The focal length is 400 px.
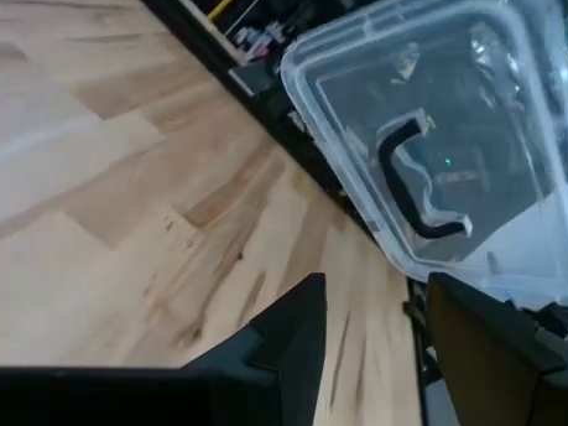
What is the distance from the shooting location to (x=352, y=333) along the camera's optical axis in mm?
450

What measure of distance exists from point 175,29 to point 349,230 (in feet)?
1.30

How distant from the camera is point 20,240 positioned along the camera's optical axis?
0.26 meters

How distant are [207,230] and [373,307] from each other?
26.0 centimetres

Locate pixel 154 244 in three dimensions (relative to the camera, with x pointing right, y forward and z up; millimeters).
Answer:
(-101, 328, -25)

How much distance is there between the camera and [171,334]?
287 mm

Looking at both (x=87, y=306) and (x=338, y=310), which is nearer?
(x=87, y=306)

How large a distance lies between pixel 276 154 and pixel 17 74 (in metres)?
0.34

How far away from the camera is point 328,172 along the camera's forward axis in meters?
0.66

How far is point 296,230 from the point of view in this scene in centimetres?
50.8

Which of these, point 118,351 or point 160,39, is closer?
point 118,351

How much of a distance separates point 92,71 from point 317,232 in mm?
314

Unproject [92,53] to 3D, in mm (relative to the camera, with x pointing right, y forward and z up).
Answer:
(-192, 429, 160)

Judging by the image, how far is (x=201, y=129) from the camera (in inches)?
19.34

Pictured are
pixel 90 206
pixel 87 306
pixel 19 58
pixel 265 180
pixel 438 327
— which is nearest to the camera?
pixel 438 327

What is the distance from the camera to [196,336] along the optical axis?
0.986 ft

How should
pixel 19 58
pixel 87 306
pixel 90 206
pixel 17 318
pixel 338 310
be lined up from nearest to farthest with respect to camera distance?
pixel 17 318, pixel 87 306, pixel 90 206, pixel 19 58, pixel 338 310

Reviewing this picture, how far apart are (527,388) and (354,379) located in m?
0.38

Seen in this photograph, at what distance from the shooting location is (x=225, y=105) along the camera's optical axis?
23.15 inches

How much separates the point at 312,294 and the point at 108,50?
1.503 ft

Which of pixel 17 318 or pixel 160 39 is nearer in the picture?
pixel 17 318

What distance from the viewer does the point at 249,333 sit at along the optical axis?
7.1 cm

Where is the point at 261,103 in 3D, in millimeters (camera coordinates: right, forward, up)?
(-32, 624, 168)
